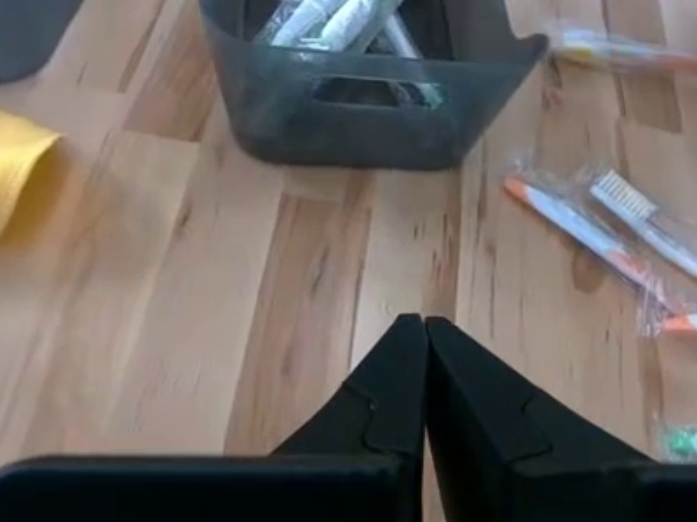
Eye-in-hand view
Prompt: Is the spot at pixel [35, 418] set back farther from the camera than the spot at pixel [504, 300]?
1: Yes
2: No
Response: 2

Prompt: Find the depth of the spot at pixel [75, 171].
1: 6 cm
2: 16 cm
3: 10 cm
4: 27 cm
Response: 4

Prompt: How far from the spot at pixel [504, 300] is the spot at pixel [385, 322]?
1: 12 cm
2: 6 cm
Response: 2

